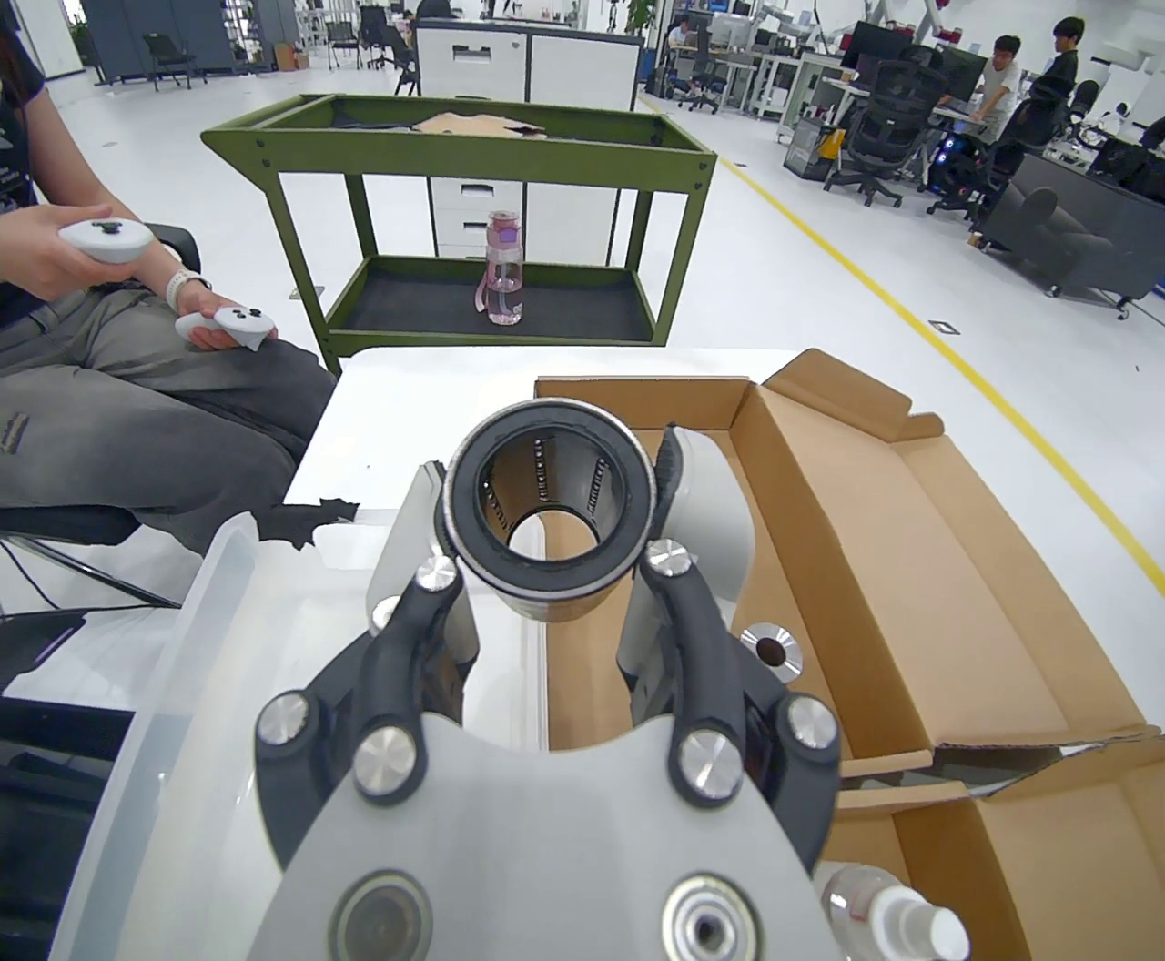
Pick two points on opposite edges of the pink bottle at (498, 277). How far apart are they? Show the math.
Actual size: about 22.1 cm
Opposite edges: (498, 211), (498, 324)
Size in pixels = 324 - 211 = 113 px
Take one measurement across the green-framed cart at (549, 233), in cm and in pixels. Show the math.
Actual size: about 66.0 cm
Opposite edges: (278, 233), (696, 233)
Size in pixels = 696 - 278 = 418 px
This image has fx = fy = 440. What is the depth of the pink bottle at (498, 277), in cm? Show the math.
Distance from the camera = focal length * actual size / size in pixels = 440 * 22.1 / 113 = 86.1 cm
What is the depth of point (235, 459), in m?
0.538
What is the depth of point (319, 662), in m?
0.303
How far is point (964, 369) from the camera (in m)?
1.690
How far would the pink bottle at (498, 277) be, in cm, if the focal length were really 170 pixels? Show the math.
Distance from the camera = focal length * actual size / size in pixels = 170 * 22.1 / 113 = 33.2 cm
